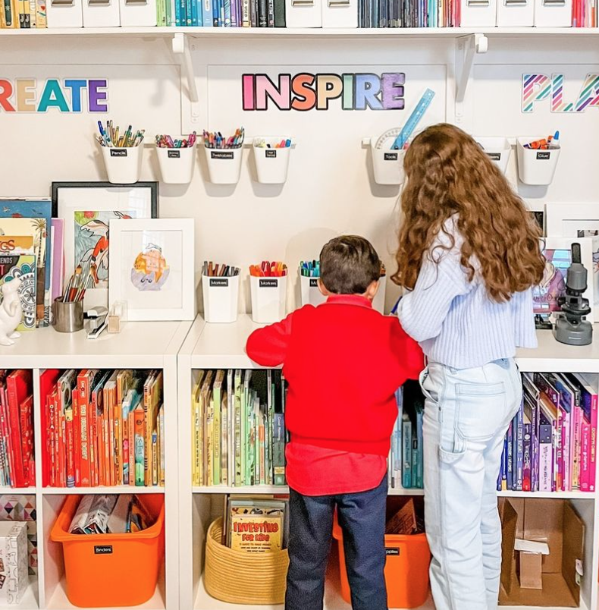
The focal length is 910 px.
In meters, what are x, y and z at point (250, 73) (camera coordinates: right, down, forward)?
(-0.15, -0.69, 2.71)

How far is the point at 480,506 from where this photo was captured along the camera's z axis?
2.13 m

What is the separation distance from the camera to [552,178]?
8.93 ft

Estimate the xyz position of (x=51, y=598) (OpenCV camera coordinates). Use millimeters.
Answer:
(-700, 831, 2582)

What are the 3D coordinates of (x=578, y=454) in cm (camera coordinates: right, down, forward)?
(75, 40, 246)

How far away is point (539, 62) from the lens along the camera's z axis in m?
2.70

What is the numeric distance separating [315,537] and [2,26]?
162 cm

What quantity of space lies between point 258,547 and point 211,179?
3.52 feet

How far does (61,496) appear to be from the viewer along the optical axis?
2.67 meters

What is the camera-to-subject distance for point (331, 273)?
220 centimetres

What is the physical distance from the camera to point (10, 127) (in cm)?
275

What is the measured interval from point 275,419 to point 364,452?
0.36 meters

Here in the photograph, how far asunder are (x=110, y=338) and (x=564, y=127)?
1.48m

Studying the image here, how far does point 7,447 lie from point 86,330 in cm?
39

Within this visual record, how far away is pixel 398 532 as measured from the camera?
8.47 ft

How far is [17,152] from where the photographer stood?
2.77m

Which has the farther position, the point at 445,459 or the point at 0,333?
the point at 0,333

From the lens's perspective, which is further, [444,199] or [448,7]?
[448,7]

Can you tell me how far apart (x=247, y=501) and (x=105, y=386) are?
560 millimetres

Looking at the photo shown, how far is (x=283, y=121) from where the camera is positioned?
274cm

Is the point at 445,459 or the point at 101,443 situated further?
the point at 101,443
